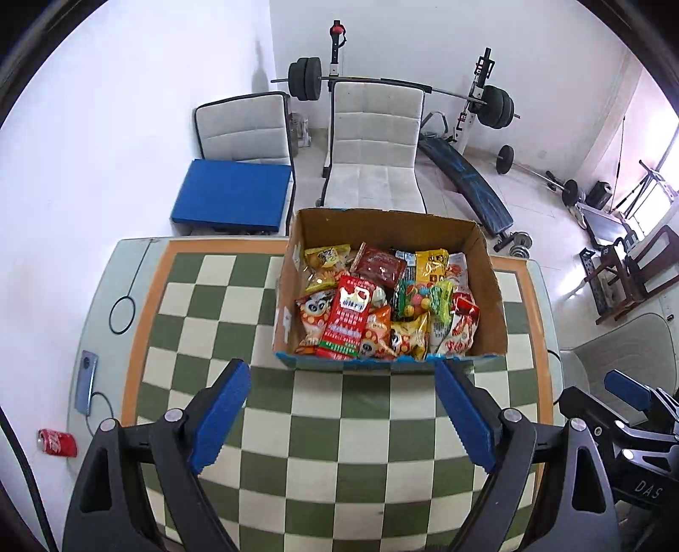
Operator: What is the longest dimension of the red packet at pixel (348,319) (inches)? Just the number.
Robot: 5.5
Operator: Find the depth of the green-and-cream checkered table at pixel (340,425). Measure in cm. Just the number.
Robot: 38.0
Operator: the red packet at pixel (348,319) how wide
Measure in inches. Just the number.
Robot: 2.4
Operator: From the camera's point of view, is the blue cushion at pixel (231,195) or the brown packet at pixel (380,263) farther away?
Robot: blue cushion
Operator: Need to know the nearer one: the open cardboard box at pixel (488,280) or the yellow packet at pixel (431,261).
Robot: open cardboard box
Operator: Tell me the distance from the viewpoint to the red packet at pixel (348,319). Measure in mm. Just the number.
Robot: 402
